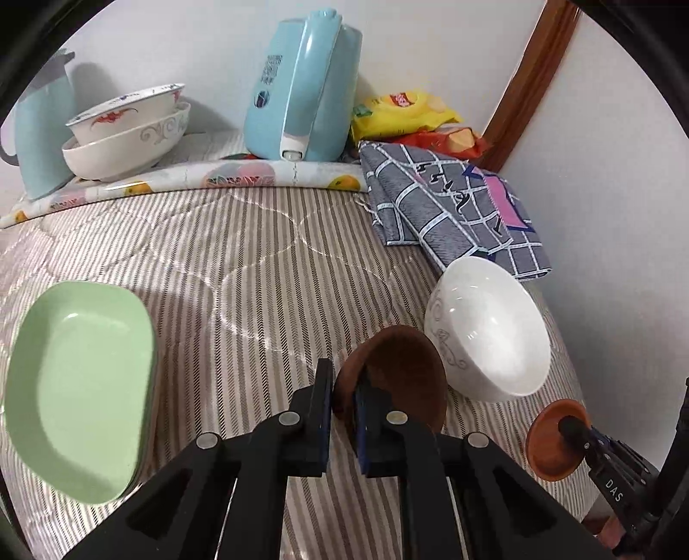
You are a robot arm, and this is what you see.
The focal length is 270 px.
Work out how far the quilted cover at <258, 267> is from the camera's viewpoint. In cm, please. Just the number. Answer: 21.5
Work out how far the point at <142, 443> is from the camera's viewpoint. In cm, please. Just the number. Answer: 9.1
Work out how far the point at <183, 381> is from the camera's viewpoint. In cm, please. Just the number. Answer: 14.9
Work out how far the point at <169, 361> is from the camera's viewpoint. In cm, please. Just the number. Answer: 15.2
